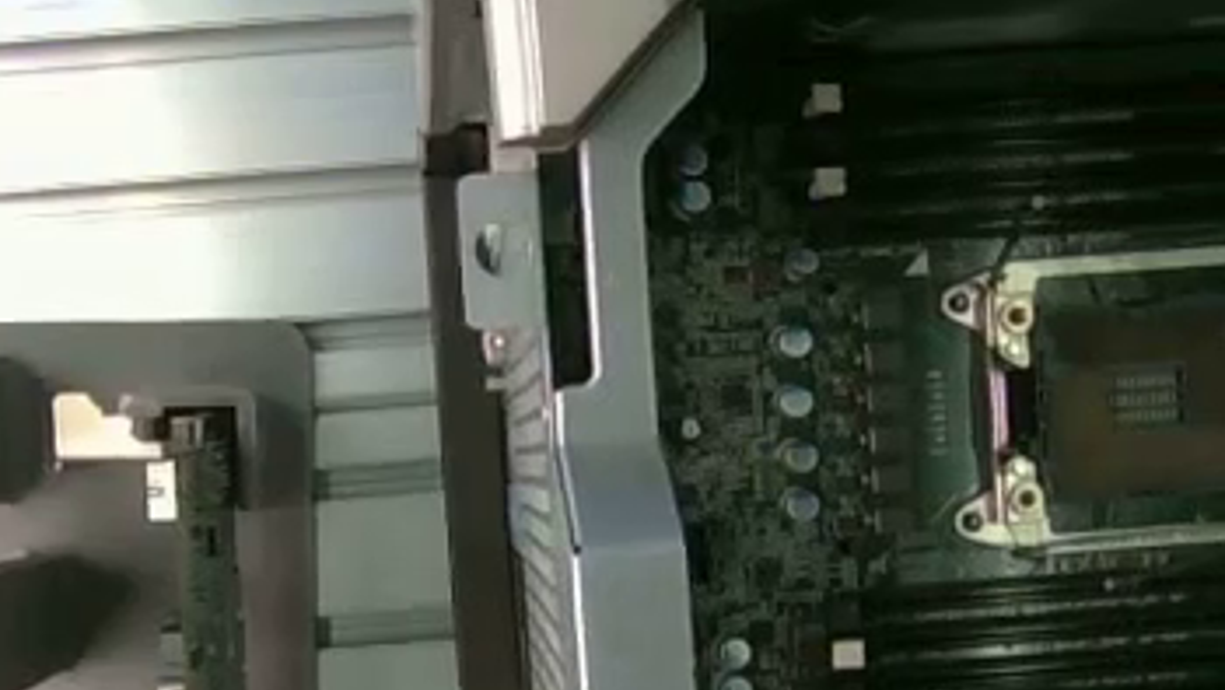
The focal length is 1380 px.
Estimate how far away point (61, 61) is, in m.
0.365
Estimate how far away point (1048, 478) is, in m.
0.351
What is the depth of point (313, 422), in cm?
37.0
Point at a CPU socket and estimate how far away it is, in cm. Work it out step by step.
Location: (1142, 376)
Endpoints: (1124, 257), (1141, 544)
Span in the image = sqrt((1141 - 1124)**2 + (544 - 257)**2) = 288 px
Actual span ~ 7.4 cm
Distance = focal length * actual span / span in the image = 1380 * 7.4 / 288 = 35.5 cm
